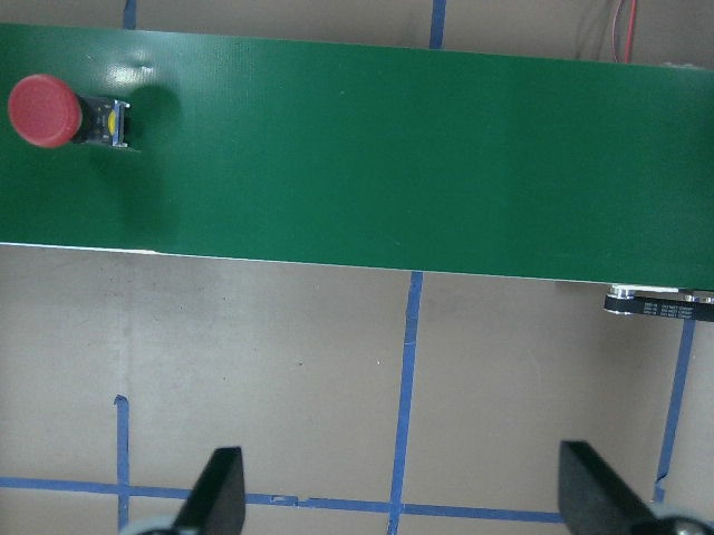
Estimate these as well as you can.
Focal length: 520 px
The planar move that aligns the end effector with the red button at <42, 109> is 187 mm left and 132 mm up.
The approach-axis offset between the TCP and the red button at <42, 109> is 135 mm.
